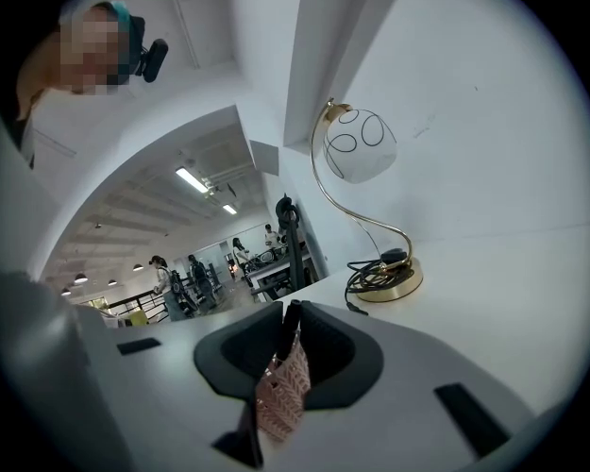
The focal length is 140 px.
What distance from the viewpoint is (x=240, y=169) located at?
302.2 cm

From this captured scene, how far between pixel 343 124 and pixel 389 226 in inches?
7.92

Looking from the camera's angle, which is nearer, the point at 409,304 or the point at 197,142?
the point at 409,304

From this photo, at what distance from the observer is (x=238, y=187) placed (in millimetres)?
3952

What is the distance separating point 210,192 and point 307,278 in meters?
3.721

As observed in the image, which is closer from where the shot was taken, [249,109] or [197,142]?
[249,109]

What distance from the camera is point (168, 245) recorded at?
400.8cm

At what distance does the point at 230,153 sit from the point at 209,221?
2.523 meters

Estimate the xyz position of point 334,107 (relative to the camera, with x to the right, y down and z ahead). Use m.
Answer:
(0.082, -0.266, 0.227)

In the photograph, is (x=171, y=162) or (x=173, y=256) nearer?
(x=171, y=162)

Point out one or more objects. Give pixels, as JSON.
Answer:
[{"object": "black pen", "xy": [290, 321]}, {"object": "pen holder", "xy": [278, 408]}]

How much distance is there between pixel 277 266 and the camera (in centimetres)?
147.1

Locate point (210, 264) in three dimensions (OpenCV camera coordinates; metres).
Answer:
(-2.726, 0.947, 4.201)

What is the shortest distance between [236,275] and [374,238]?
452.3 centimetres

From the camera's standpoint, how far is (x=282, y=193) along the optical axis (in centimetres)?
166.4

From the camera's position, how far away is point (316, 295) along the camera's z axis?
383mm

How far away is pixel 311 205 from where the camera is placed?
81.3 centimetres

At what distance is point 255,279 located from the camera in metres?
1.389
